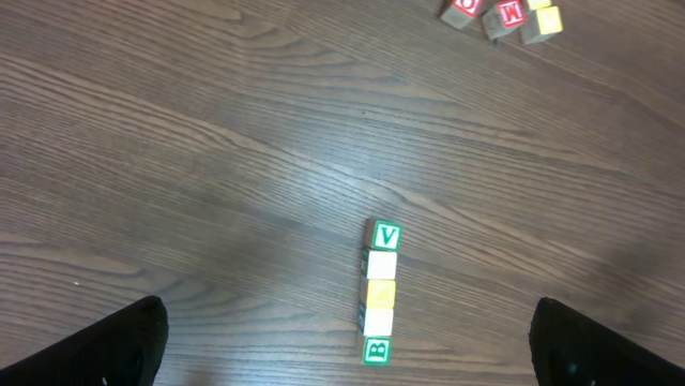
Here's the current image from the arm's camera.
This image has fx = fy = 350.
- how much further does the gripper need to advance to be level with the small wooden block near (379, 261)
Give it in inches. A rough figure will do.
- 9 inches.
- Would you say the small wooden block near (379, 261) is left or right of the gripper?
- Right.
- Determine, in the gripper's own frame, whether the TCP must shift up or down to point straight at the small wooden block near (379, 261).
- Down.
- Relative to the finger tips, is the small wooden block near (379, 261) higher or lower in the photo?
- Higher.
